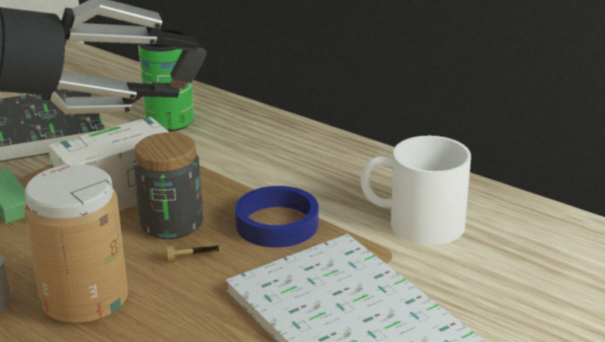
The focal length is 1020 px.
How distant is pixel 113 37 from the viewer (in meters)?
0.804

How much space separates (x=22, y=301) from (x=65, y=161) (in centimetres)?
17.5

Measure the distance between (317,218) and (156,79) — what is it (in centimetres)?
32.6

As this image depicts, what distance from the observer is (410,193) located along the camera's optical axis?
1099mm

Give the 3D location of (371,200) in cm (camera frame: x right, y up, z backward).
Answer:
(7.8, -3.4, -115.5)

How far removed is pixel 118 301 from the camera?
1010 mm

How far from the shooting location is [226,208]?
1188 millimetres

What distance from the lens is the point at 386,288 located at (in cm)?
102.6

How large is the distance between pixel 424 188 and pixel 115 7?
431 millimetres

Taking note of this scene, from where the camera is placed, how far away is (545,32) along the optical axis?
1294mm

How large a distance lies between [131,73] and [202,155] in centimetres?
29.1

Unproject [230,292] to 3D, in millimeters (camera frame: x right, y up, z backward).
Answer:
(-74, -124, -1044)

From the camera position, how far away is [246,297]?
1015 millimetres

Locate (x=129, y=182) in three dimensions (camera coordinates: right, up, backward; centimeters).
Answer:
(-19.9, -1.4, -117.5)

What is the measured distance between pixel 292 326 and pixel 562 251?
0.326 metres

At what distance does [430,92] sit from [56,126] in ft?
1.698

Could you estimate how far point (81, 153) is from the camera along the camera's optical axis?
114.9 centimetres

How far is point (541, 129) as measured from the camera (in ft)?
4.446
